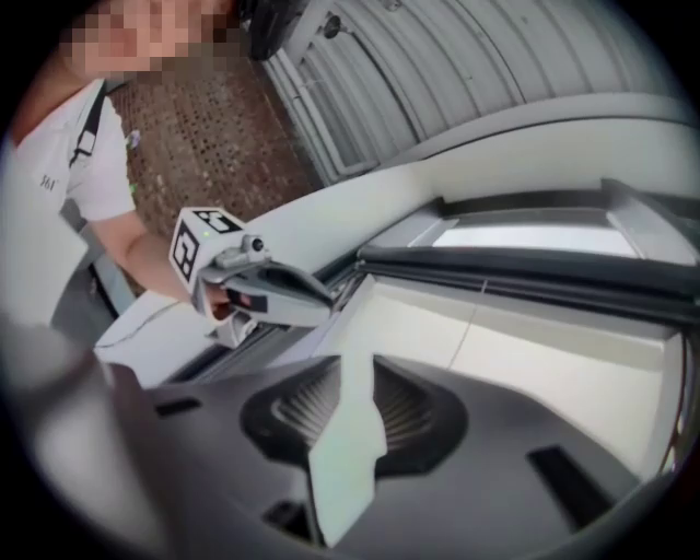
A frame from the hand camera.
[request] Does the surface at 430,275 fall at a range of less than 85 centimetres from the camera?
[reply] yep
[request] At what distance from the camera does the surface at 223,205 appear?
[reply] 120.8 centimetres
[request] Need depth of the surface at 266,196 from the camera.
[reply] 141.1 centimetres
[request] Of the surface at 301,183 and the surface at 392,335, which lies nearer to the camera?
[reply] the surface at 392,335
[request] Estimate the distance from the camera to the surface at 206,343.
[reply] 37.7 centimetres
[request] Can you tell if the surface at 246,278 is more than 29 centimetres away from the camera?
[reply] nope
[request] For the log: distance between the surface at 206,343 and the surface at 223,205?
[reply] 139.8 centimetres
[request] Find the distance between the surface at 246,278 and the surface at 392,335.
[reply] 38.4 centimetres
